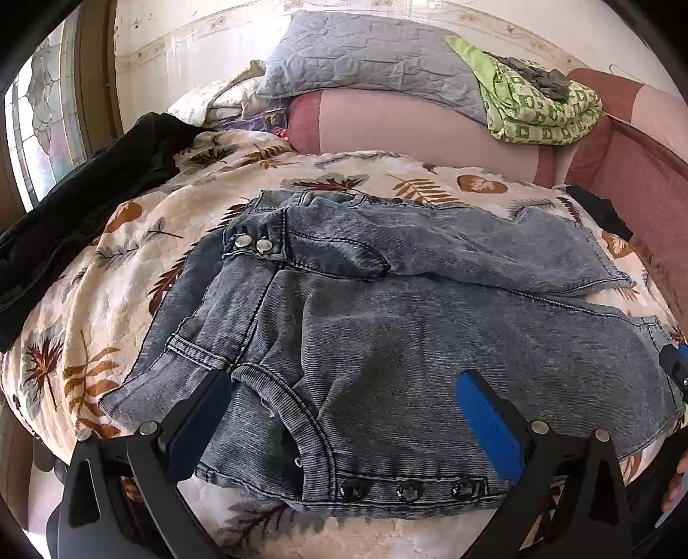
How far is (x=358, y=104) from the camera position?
517 mm

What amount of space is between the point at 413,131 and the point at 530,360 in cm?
58.3

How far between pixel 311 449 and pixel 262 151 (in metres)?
0.576

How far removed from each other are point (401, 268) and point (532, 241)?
21.7cm

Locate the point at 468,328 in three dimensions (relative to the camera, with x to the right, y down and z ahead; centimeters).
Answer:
(9.2, 2.4, 17.8)

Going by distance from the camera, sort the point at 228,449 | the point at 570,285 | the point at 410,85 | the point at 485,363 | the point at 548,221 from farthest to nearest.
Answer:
1. the point at 410,85
2. the point at 548,221
3. the point at 570,285
4. the point at 485,363
5. the point at 228,449

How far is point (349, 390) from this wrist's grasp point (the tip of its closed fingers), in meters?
0.018

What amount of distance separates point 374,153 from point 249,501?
0.622 meters

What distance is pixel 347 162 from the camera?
1.582 ft

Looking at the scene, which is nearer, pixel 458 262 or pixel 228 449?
pixel 228 449

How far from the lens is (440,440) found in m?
0.122

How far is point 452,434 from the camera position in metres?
0.124

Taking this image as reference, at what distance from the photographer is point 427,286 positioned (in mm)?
210

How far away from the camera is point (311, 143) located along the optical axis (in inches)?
22.75

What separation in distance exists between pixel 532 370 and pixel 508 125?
0.581 m

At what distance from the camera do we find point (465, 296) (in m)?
0.204

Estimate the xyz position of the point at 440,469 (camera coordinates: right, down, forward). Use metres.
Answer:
(0.050, 0.089, 0.108)

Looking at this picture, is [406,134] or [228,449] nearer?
[228,449]

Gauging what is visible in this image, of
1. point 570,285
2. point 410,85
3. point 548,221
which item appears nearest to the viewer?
point 570,285

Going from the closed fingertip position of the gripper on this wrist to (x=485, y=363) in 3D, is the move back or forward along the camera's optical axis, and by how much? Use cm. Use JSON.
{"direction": "forward", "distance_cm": 2.7}

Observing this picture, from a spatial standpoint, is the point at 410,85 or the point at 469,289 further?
the point at 410,85

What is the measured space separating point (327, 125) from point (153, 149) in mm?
419

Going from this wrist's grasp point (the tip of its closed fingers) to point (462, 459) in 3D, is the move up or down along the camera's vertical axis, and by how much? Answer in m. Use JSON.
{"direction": "down", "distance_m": 0.053}

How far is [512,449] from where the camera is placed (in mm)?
58

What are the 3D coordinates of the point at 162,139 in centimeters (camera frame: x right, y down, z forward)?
(-43.2, -37.4, 43.9)

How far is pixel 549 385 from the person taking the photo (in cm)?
13.9

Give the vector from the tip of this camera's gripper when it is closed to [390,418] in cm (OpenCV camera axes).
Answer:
(2.6, 3.2, 0.0)
